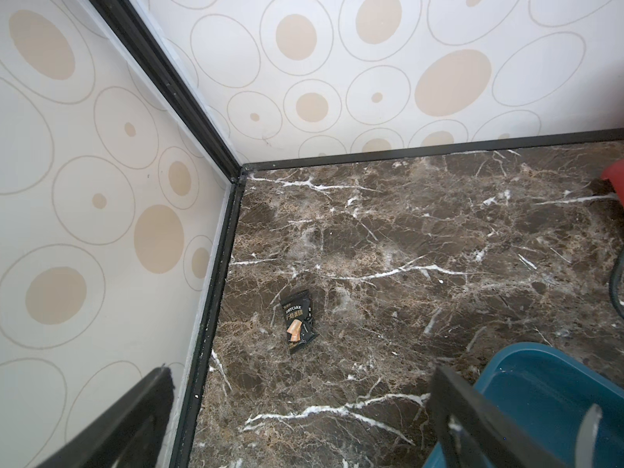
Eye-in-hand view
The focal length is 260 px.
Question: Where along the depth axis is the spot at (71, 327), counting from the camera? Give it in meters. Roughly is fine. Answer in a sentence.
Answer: The spot at (71, 327) has a depth from the camera of 0.29 m.

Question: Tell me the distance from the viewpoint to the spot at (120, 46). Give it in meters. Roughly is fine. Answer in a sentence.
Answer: The distance from the camera to the spot at (120, 46) is 0.35 m.

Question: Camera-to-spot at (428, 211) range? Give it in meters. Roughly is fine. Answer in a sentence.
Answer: The spot at (428, 211) lies at roughly 0.45 m from the camera.

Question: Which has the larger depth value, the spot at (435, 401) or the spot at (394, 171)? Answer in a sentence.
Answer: Of the spot at (435, 401) and the spot at (394, 171), the camera is farther from the spot at (394, 171).

